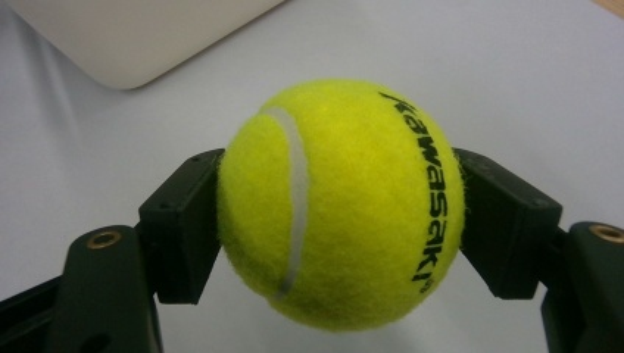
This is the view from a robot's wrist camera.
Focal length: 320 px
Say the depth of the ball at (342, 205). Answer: 6.7 centimeters
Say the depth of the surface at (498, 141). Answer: 21.3 centimeters
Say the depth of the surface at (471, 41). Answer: 25.0 centimeters
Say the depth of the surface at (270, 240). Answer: 7.3 centimeters
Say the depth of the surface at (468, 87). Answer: 23.3 centimeters
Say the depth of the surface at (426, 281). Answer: 7.5 centimeters
